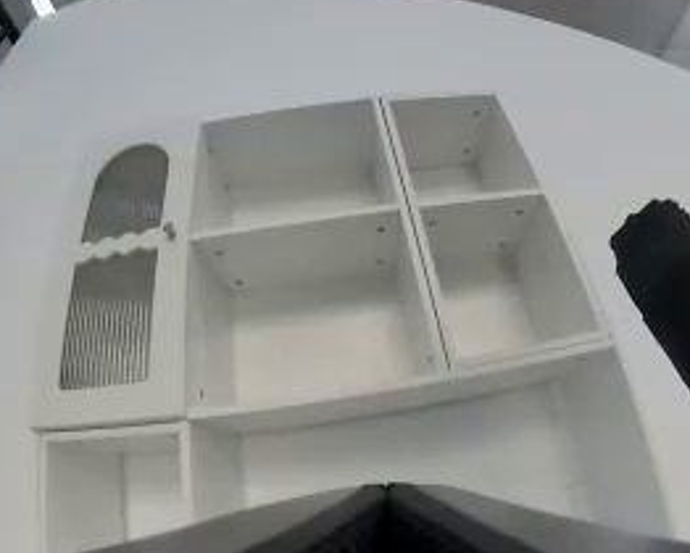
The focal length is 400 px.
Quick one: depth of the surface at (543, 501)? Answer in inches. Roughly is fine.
approximately 26 in
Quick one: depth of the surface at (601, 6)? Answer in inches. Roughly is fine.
approximately 158 in
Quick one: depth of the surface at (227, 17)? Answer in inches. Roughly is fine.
approximately 61 in
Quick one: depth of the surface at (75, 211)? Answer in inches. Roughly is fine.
approximately 30 in
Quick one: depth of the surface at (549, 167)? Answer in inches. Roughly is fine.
approximately 41 in
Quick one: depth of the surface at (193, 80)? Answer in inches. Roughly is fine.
approximately 52 in
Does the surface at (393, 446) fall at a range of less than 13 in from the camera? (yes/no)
no
